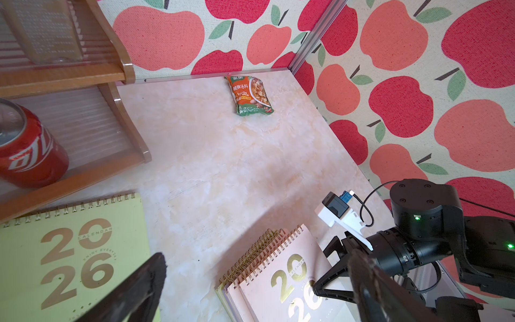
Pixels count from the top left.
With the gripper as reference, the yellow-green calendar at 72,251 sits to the left.
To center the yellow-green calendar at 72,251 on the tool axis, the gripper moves 23.9cm to the left and 12.1cm down.
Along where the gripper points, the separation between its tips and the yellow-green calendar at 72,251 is 9.7cm.
